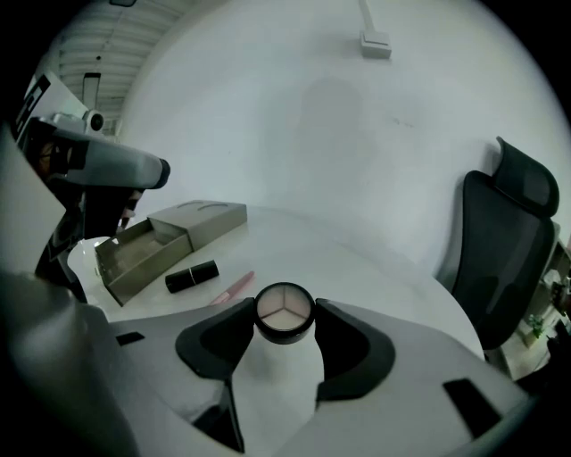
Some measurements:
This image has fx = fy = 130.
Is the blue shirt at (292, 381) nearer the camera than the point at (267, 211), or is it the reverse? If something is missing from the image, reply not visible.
not visible
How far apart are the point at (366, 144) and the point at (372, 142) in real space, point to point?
0.8 inches
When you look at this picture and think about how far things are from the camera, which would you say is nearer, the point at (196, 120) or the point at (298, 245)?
The point at (298, 245)
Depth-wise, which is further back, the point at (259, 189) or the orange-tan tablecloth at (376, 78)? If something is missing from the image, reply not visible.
not visible
